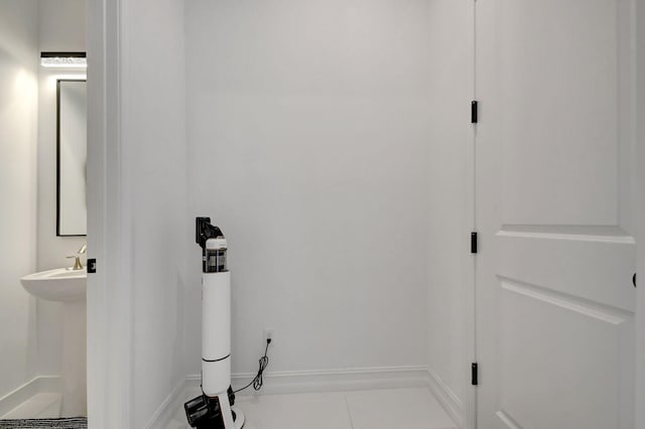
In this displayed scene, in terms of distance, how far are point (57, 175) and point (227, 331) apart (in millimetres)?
1617

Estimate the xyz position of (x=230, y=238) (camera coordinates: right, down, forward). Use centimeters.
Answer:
(-61, 16, 201)

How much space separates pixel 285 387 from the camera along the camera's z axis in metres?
2.00

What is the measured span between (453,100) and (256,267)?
1586 millimetres

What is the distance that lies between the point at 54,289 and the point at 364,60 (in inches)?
91.1

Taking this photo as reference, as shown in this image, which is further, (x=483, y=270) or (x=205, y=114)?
(x=205, y=114)

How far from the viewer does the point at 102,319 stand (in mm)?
1260

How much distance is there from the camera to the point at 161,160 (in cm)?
171

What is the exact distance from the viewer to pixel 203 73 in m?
2.01

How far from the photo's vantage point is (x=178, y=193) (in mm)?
1904

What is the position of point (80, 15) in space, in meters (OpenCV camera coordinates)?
(-1.65, -1.35, 2.08)

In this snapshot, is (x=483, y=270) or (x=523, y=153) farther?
(x=483, y=270)

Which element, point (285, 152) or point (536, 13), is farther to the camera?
point (285, 152)

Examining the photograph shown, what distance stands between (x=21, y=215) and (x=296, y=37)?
6.93ft

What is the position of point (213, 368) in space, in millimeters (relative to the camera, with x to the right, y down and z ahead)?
(-552, 775, 1545)

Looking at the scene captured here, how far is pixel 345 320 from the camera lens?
80.9 inches

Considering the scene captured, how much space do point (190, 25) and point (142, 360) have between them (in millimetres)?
2012

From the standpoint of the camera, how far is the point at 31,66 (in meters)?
2.02

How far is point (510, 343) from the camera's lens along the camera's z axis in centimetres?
132

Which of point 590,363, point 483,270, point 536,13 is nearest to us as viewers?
point 590,363

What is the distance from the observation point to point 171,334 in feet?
5.93

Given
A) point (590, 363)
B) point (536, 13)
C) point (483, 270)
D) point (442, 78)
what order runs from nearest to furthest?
1. point (590, 363)
2. point (536, 13)
3. point (483, 270)
4. point (442, 78)

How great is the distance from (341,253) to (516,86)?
4.32 feet
